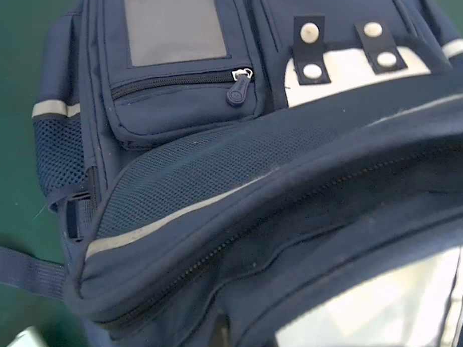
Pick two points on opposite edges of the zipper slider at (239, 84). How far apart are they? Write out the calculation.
Real span ~ 3.1 cm
Opposite edges: (234, 107), (243, 68)
Apparent span = sqrt((243 - 234)**2 + (107 - 68)**2) = 40 px
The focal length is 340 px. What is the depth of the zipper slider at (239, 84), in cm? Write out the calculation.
Depth = focal length * real span / apparent span = 340 * 3.1 / 40 = 26.4 cm
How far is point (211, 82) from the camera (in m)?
0.25
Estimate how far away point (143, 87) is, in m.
0.25
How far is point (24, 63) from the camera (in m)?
0.32
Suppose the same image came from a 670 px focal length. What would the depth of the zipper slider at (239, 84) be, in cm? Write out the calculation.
Depth = focal length * real span / apparent span = 670 * 3.1 / 40 = 51.9 cm
